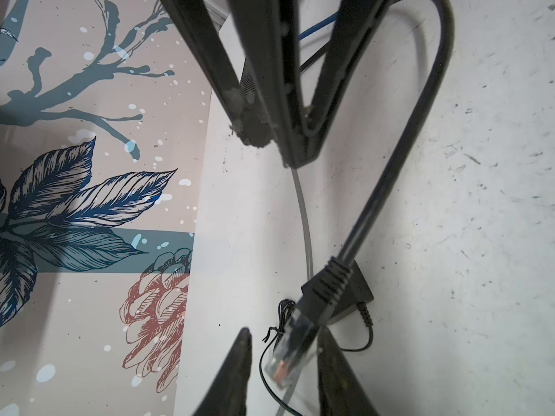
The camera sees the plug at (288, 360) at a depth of 7.6 cm.
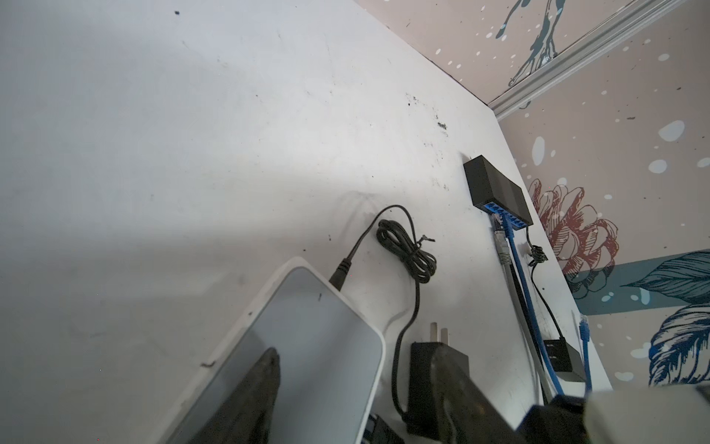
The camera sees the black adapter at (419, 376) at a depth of 16.1 cm.
